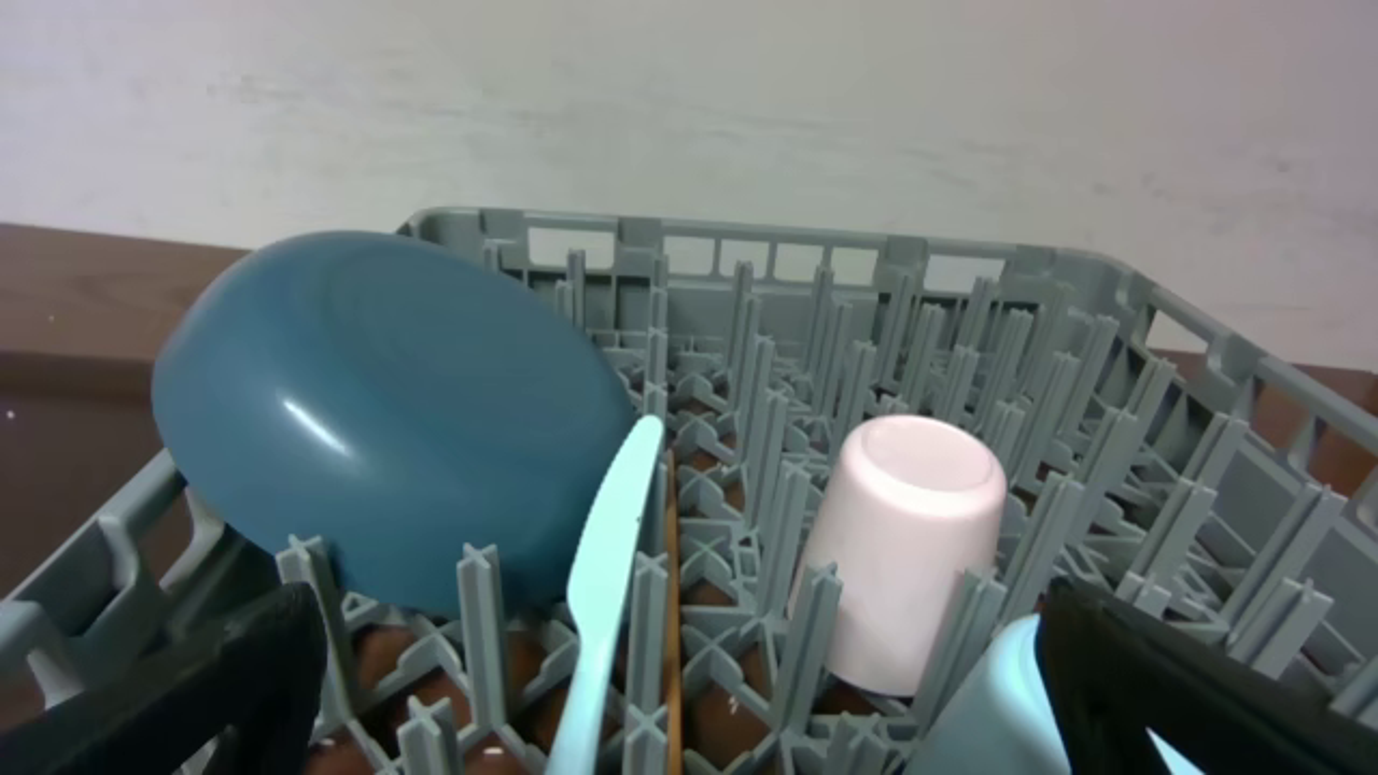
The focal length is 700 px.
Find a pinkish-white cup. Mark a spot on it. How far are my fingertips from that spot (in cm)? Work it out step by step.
Where the fingertips would meet: pixel (681, 640), depth ≈ 9.5 cm
Pinkish-white cup: pixel (907, 526), depth ≈ 23.0 cm
Ahead = object depth − fingertip depth = 23.0 − 9.5 = 13.5 cm
Right of the fingertips ≈ 7.4 cm
Down from the fingertips ≈ 1.2 cm
Straight-line distance = √(ahead² + right² + down²) = √(13.5² + 7.4² + 1.2²) = 15.4 cm
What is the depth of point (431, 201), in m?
0.60
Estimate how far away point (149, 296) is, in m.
0.54
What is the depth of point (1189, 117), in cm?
51.3
